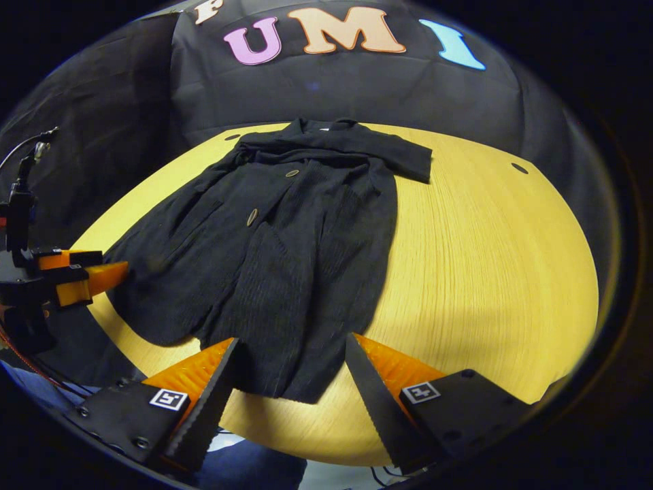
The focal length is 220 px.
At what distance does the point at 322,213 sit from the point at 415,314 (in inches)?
4.89

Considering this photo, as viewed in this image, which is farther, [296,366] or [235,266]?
[235,266]

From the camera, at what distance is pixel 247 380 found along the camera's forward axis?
108 mm

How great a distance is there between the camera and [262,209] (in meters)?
0.227

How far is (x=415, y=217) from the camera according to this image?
21.6cm

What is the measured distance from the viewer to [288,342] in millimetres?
124

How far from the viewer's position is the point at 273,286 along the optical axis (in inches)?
5.99

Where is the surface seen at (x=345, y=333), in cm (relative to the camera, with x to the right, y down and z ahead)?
(1.4, 6.3, 13.2)

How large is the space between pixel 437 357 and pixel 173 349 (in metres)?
0.186

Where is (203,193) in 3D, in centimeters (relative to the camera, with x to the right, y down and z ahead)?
(-16.8, -8.7, 27.3)

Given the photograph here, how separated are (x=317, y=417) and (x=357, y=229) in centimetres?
16.6

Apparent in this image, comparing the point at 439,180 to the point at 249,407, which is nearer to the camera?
the point at 249,407

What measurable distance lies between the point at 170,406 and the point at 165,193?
0.402 meters

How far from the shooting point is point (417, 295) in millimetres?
150

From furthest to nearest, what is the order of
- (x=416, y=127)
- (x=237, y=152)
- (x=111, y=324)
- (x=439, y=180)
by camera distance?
(x=416, y=127) > (x=237, y=152) > (x=439, y=180) > (x=111, y=324)

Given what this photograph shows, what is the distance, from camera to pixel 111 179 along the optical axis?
1.767 feet

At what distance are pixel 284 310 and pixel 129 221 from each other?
34.0 centimetres

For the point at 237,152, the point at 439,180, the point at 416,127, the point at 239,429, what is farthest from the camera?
the point at 416,127

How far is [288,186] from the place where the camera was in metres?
0.261

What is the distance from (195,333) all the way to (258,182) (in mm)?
227

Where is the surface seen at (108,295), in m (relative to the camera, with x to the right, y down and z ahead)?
(-0.232, 0.055, 0.149)

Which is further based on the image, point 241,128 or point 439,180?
point 241,128

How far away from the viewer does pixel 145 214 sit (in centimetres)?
26.4
